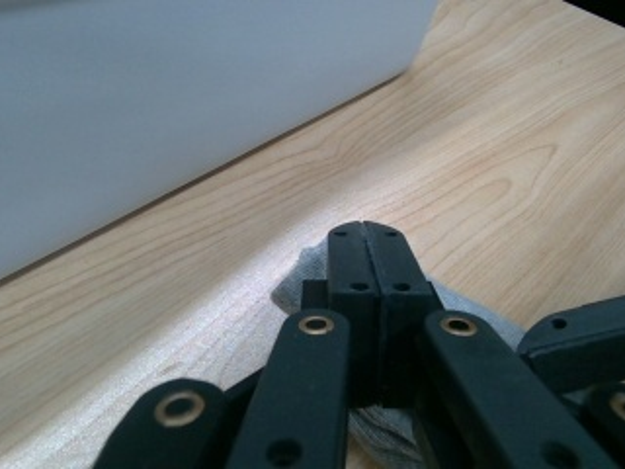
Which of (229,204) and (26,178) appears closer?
(26,178)

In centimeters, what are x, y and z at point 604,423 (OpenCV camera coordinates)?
(3.6, 2.3, 5.1)

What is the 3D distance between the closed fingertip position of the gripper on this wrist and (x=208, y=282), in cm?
5.1

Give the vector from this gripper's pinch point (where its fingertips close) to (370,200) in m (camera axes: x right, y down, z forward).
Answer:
(0.012, -0.021, 0.058)

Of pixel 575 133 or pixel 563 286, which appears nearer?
pixel 563 286

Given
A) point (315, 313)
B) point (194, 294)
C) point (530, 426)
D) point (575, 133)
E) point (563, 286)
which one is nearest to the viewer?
point (530, 426)

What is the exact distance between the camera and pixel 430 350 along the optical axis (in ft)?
0.223

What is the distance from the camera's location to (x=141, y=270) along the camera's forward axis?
0.444 ft

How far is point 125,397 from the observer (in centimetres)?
11.0

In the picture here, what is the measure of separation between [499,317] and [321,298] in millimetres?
78

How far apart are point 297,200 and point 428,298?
0.094 meters

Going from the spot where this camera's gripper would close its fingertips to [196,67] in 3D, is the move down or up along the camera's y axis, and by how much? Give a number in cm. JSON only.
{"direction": "up", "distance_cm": 5.6}

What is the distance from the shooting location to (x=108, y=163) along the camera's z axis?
0.124 m

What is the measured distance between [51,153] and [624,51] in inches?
15.24

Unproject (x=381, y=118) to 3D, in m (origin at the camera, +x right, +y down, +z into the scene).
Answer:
(0.034, -0.058, 0.210)

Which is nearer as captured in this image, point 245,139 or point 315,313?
point 315,313

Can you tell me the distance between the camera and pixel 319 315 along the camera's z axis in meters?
0.075

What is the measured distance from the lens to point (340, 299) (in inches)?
3.15

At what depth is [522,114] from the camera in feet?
0.766

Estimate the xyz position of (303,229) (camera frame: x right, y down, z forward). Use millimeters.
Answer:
(-3, -2, 156)

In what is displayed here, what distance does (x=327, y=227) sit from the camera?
159mm

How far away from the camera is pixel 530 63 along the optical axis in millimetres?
279

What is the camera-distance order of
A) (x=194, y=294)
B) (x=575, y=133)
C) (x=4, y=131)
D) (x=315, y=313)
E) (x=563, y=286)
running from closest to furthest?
(x=315, y=313) < (x=4, y=131) < (x=194, y=294) < (x=563, y=286) < (x=575, y=133)

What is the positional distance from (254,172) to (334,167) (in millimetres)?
34

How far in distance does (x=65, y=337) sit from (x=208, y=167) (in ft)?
0.244

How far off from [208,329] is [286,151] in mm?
88

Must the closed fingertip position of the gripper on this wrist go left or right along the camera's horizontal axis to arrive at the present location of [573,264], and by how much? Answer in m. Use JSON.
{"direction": "right", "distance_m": 0.091}
